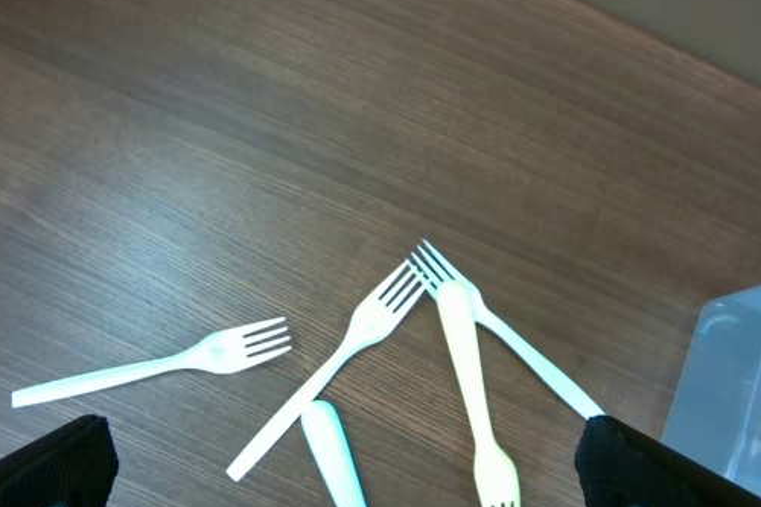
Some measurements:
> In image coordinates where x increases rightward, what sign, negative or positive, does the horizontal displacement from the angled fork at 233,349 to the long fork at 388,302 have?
positive
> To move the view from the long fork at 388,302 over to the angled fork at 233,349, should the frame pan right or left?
left
